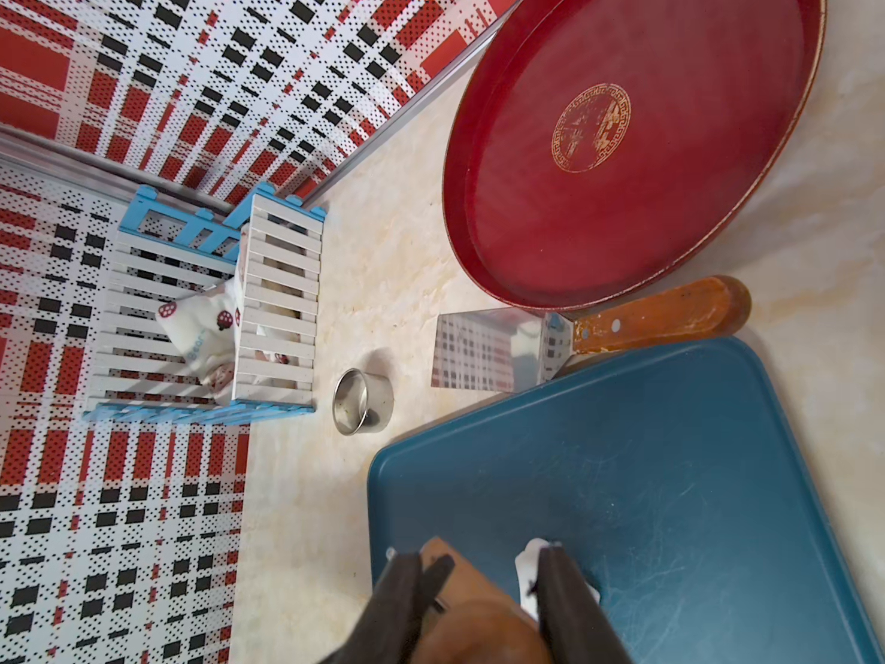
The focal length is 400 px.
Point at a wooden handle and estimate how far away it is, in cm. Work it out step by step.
Location: (701, 310)
Edge pixels: (657, 294), (664, 343)
Size in the image = sqrt((664 - 657)**2 + (343 - 294)**2) = 49 px
Physical size ~ 2.3 cm
Depth = focal length * physical size / size in the image = 400 * 2.3 / 49 = 18.8 cm
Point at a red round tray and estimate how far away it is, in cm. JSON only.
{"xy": [633, 106], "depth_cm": 31.2}
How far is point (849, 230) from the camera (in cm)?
21.8
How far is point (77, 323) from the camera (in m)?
0.610
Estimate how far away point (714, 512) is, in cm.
23.6
